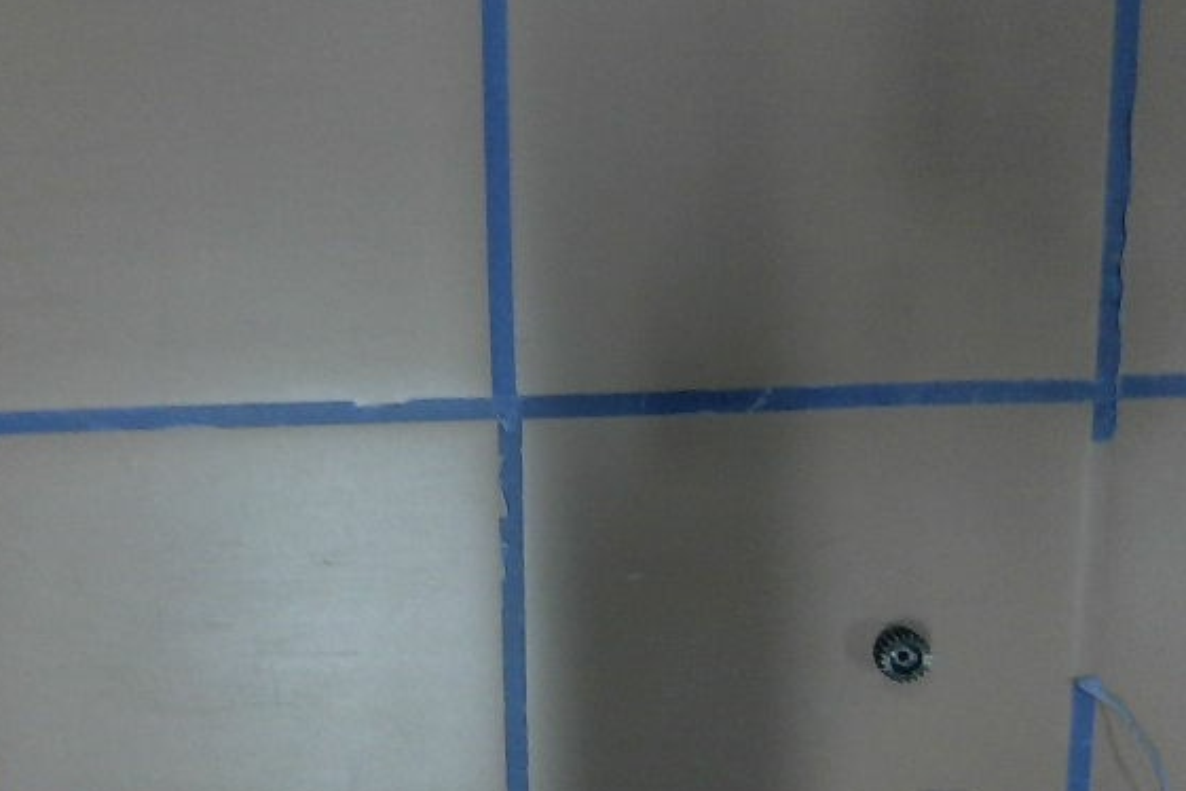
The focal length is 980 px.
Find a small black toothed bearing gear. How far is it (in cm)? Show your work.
Location: (899, 646)
Endpoints: (874, 653), (931, 653)
Size in pixels = 931 − 874 = 57 px
Physical size ≈ 2.4 cm
Depth = focal length × physical size / size in pixels = 980 × 2.4 / 57 = 41.3 cm
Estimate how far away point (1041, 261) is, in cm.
39.1
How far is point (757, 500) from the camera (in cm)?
40.9
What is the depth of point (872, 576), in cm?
41.2
